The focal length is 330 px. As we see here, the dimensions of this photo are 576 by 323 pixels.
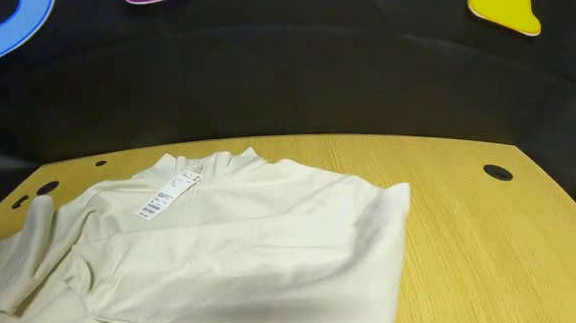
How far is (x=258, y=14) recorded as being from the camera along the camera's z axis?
0.45 metres

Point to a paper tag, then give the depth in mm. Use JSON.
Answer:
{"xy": [167, 195], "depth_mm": 446}

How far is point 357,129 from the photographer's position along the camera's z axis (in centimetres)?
60.4

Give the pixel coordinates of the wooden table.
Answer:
(540,297)

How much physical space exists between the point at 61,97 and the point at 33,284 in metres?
0.42

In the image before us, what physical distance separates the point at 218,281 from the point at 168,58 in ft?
1.36

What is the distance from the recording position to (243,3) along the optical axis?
0.43m

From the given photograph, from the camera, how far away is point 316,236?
0.31 metres

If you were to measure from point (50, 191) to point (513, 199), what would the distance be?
835 mm

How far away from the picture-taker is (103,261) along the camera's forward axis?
287 millimetres

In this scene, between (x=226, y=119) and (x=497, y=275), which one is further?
(x=226, y=119)

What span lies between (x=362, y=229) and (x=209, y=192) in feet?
0.76

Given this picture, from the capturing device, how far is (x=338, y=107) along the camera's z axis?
57.1 cm

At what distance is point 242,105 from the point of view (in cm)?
56.8

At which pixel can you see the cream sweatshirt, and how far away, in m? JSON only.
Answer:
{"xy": [222, 277], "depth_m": 0.261}

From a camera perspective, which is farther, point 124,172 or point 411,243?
point 124,172

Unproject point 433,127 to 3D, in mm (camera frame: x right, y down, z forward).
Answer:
(286, -92, 591)

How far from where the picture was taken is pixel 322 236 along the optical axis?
0.31 metres

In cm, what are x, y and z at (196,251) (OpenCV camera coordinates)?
(-9.2, 10.1, 29.8)

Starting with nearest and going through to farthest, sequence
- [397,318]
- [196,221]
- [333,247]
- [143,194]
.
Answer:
1. [397,318]
2. [333,247]
3. [196,221]
4. [143,194]
